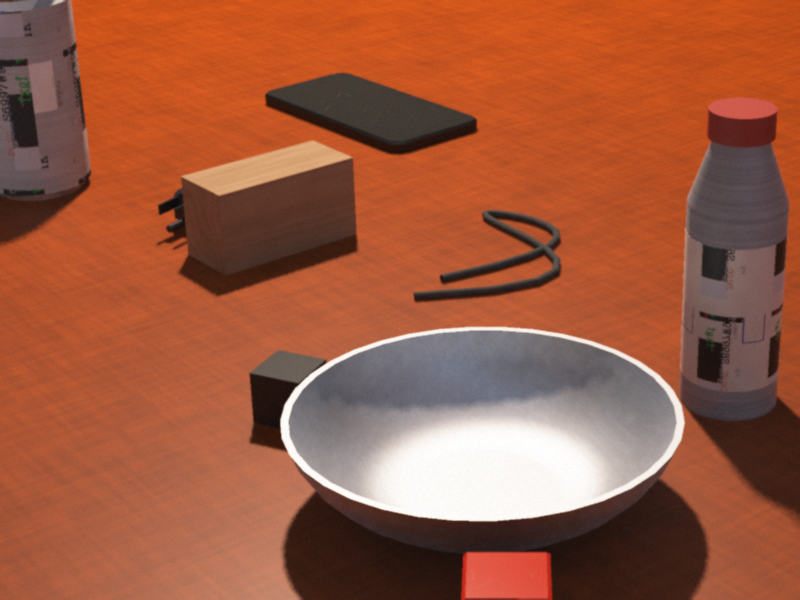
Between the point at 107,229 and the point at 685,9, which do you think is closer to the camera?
the point at 107,229

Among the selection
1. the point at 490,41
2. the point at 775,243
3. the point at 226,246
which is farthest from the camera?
the point at 490,41

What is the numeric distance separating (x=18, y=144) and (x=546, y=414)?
0.443 meters

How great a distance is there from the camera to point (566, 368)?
775mm

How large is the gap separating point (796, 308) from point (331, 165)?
27.6 cm

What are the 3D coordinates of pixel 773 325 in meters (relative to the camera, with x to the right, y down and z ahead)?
(0.170, 0.012, 0.772)

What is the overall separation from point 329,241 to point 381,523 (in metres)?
0.364

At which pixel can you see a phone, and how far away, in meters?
[371,112], 1.191 meters

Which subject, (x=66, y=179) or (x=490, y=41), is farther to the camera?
(x=490, y=41)

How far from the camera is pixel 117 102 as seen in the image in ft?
4.132

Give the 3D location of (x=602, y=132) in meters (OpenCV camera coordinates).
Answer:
(0.139, -0.115, 1.161)

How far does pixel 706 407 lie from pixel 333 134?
1.519 ft

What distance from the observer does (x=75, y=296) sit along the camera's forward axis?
36.97 inches

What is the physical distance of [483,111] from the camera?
1.211 metres

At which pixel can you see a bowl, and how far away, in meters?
[482,436], 0.770 meters

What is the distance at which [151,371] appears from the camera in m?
0.851

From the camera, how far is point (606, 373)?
2.501 ft

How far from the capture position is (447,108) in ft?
3.916

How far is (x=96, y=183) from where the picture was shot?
1103 millimetres
